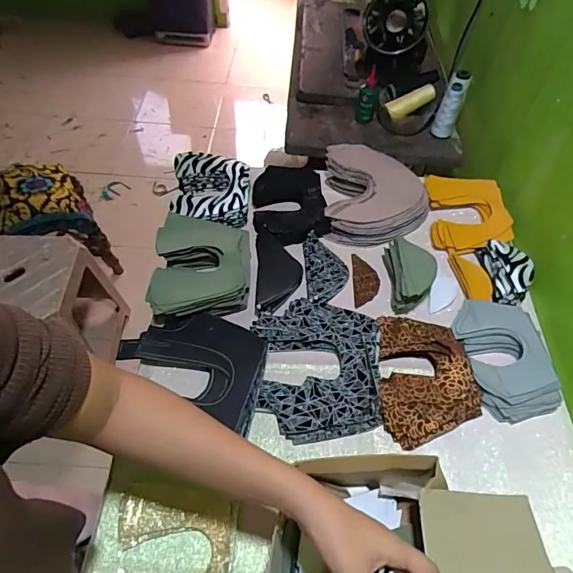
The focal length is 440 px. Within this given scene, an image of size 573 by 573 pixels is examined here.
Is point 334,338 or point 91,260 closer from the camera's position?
point 334,338

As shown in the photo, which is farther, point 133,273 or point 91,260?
point 133,273

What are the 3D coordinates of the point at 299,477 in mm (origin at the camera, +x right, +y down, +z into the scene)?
(11, 164, 380)

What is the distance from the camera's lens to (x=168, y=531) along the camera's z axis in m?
0.507

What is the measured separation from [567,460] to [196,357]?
0.510 m

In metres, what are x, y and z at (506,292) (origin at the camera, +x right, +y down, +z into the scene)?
(0.337, 0.010, 0.680)

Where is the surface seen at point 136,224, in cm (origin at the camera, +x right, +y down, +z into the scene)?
(-59.2, -24.7, 175.2)

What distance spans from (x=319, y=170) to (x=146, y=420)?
63.3 cm

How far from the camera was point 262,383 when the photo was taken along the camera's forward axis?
60.2cm

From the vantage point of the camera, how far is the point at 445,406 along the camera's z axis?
0.582m

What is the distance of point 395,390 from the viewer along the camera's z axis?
1.960 ft

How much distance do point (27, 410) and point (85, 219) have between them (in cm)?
118.6

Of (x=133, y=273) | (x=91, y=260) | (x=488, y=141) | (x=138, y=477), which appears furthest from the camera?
(x=133, y=273)

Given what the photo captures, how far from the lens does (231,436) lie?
39.3 centimetres

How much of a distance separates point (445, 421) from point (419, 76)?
791mm

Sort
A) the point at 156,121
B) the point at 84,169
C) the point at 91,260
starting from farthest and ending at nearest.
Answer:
1. the point at 156,121
2. the point at 84,169
3. the point at 91,260

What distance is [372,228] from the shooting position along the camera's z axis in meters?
0.756

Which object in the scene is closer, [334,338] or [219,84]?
[334,338]

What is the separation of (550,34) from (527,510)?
0.747 m

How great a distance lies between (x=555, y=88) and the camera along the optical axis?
71.6cm

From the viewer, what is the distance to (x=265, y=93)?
2.221 m

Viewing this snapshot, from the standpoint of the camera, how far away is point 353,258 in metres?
0.757

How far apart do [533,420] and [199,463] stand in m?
0.465
